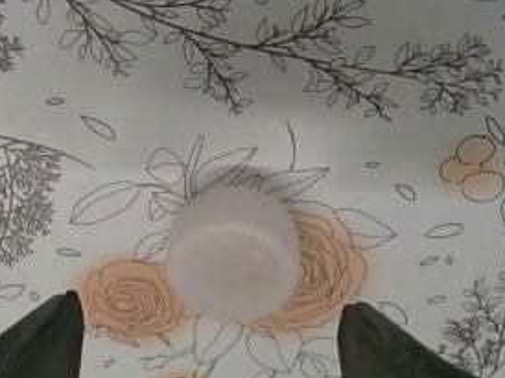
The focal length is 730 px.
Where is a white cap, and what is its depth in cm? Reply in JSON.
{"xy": [233, 262], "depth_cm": 17.2}
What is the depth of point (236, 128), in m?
0.16
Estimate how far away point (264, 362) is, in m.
0.20
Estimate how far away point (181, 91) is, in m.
0.16
